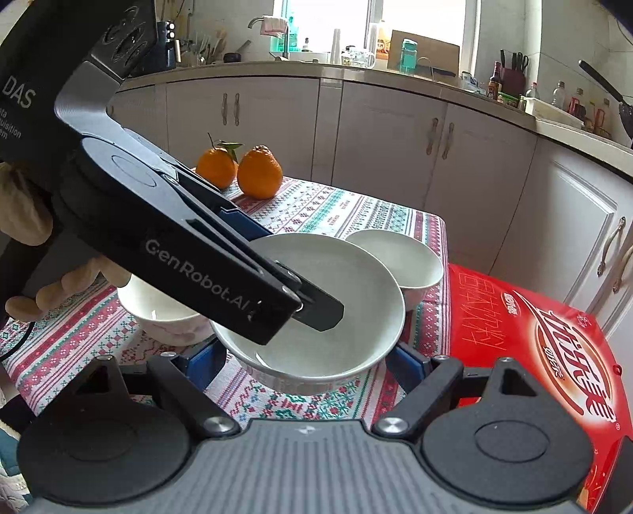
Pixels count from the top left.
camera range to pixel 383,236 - 34.3 cm
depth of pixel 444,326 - 29.2 cm
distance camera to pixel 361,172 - 109.3 cm
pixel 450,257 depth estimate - 115.1 cm
